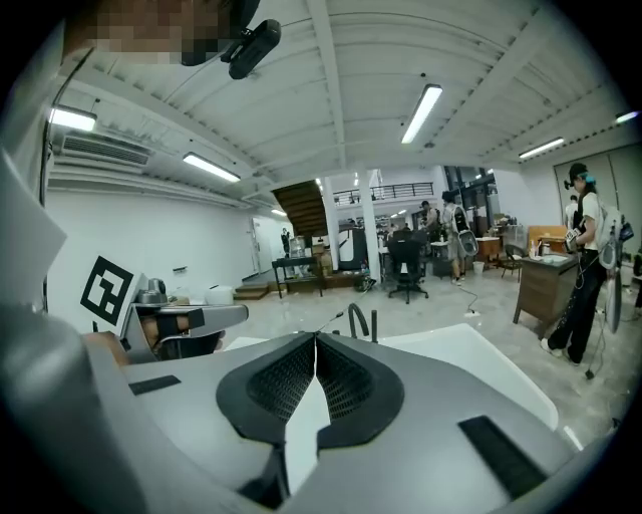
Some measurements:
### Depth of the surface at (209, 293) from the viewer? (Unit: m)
2.607 m

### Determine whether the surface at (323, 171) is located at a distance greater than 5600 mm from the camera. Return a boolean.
false

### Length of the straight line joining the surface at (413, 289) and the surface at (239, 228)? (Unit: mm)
4384 mm

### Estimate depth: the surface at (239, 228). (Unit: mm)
3934 mm

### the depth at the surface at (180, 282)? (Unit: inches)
85.0 in

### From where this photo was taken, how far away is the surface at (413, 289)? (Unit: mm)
2274 mm

